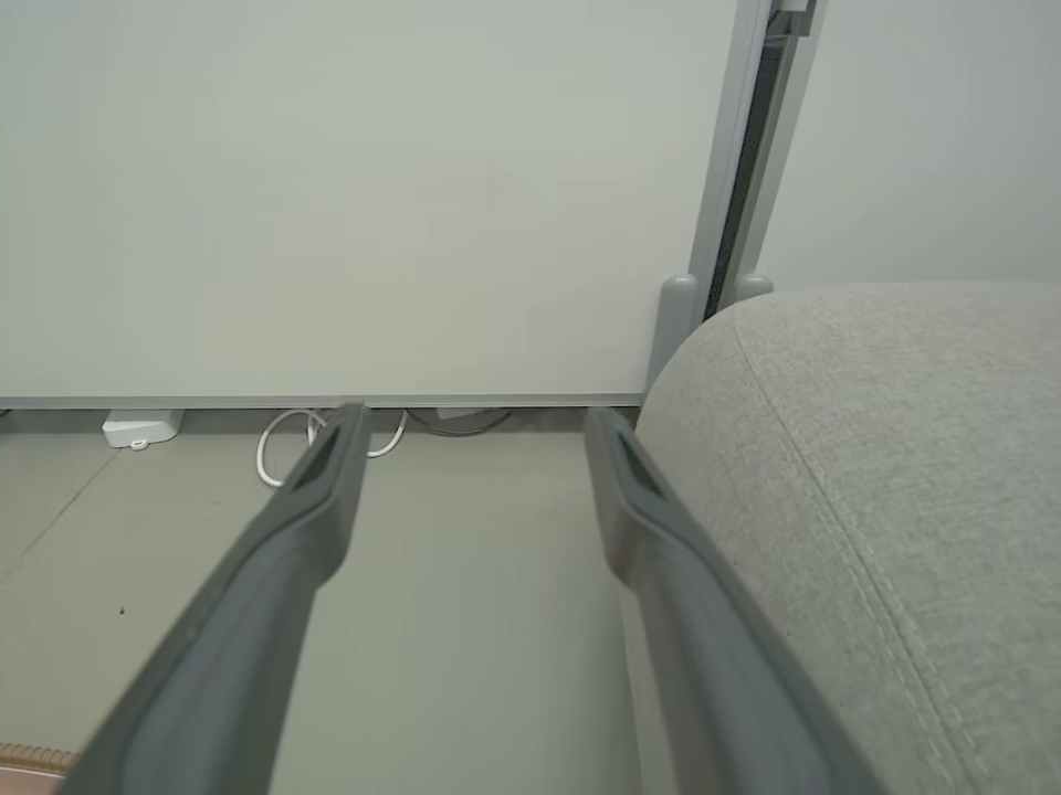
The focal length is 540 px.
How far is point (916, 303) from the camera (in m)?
0.29
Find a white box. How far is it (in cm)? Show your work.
Position in the image: (143, 426)
Endpoints: (103, 431), (178, 429)
Size in pixels = sqrt((178 - 103)^2 + (431 - 429)^2) = 75 px
Actual size: about 9.8 cm
Depth = focal length * actual size / size in pixels = 540 * 9.8 / 75 = 70.6 cm
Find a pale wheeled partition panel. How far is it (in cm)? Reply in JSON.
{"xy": [277, 200], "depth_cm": 55.9}
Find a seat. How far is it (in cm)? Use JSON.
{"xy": [972, 465], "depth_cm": 18.5}
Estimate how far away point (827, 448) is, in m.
0.22
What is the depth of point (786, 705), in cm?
5.4
